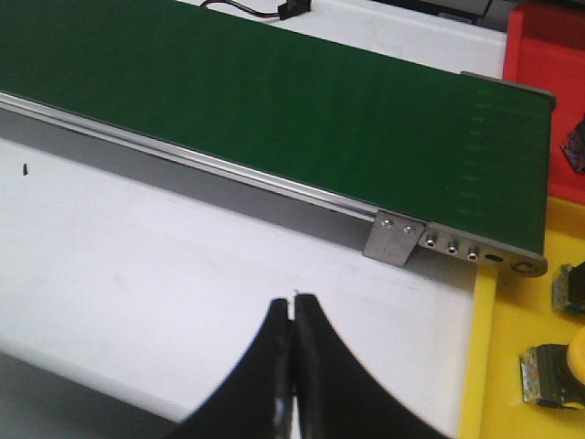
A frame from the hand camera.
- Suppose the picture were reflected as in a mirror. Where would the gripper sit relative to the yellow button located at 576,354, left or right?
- right
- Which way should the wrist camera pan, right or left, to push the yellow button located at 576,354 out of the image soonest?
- left
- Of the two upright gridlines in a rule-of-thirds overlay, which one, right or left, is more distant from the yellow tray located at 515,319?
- left
